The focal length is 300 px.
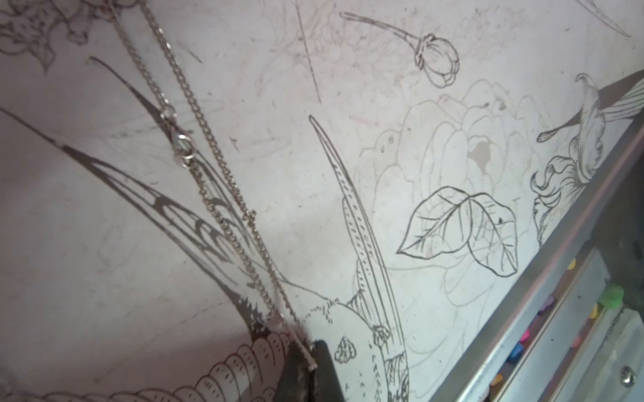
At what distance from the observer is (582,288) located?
15.7 cm

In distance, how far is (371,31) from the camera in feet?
0.35

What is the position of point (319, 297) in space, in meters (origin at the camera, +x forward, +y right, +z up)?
(0.103, -0.001, -0.031)

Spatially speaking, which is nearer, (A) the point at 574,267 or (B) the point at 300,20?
(B) the point at 300,20

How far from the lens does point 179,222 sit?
0.281 feet

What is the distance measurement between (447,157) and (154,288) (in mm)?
114

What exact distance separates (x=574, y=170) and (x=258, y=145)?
0.16 metres

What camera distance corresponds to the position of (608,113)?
6.49 inches

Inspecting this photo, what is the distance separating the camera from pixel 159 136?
8.3cm

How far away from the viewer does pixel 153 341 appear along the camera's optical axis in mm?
84

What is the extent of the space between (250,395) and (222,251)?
0.144ft

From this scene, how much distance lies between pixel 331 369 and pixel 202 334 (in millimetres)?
39

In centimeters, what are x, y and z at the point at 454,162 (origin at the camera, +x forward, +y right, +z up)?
(12.5, 5.4, 1.5)

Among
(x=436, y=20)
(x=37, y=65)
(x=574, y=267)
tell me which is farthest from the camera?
(x=574, y=267)

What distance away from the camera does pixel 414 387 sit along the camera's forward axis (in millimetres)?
120

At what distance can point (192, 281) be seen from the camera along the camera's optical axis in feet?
0.29

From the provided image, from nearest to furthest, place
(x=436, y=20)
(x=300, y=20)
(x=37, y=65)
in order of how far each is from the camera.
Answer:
(x=37, y=65), (x=300, y=20), (x=436, y=20)

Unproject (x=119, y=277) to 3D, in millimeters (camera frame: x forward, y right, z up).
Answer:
(80, -56, -20)

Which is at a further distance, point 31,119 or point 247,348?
point 247,348

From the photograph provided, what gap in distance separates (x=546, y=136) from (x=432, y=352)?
10.9cm

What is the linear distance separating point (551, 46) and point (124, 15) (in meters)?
0.18

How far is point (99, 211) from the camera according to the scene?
0.08m
